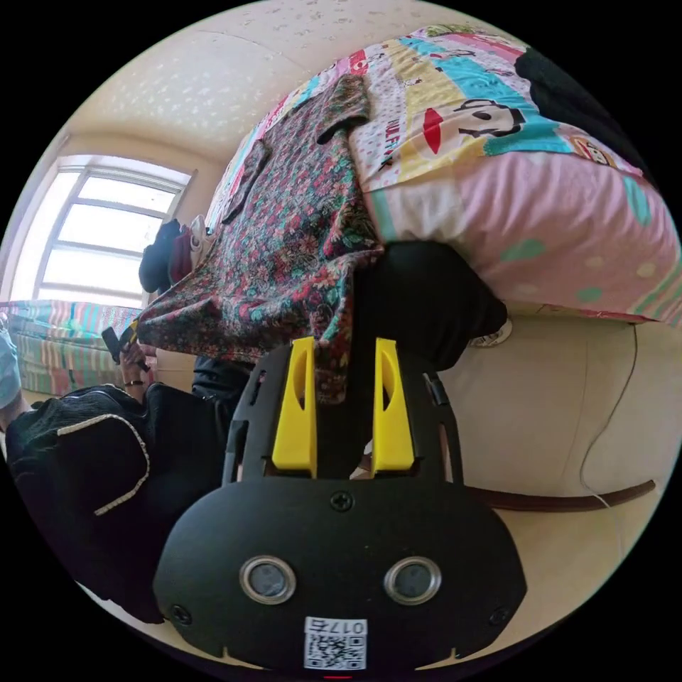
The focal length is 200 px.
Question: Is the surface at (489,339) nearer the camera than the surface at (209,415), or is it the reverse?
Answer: the surface at (209,415)

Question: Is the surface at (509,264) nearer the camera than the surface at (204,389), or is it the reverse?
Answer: the surface at (509,264)

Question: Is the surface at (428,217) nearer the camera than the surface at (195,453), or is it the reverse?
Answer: the surface at (428,217)

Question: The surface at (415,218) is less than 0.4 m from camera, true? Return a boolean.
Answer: true

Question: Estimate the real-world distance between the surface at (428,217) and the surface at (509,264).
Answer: 0.149 m

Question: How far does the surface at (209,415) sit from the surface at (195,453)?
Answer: 0.100 m

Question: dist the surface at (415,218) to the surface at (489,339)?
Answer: 0.729 m

